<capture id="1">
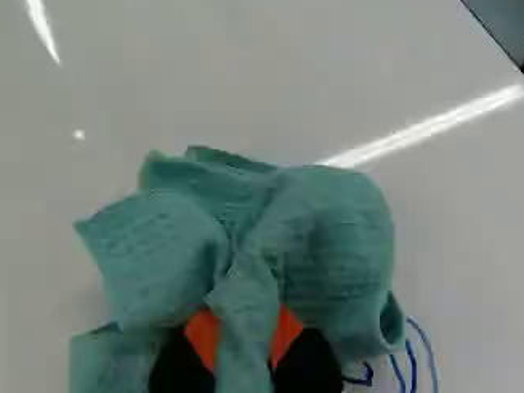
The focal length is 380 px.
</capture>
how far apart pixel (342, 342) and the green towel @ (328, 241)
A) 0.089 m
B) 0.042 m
B
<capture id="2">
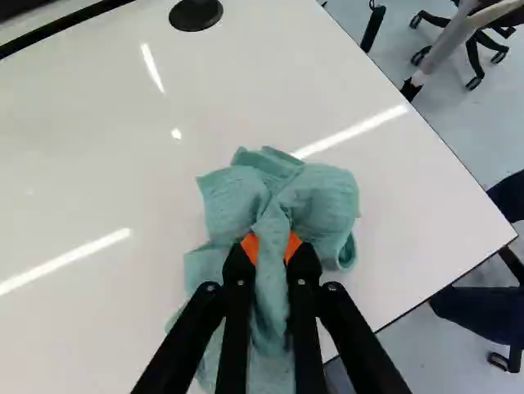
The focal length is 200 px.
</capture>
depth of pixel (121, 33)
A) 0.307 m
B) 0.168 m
A
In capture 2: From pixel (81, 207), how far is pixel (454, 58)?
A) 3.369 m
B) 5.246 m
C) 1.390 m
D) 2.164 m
D
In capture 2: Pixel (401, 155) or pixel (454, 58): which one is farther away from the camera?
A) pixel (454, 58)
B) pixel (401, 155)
A
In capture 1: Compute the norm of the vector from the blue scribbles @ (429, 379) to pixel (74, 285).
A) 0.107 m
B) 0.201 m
B
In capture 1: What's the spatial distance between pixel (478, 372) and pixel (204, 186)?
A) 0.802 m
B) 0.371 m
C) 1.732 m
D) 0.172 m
D
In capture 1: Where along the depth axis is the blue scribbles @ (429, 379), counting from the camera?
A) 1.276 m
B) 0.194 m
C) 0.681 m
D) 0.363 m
B
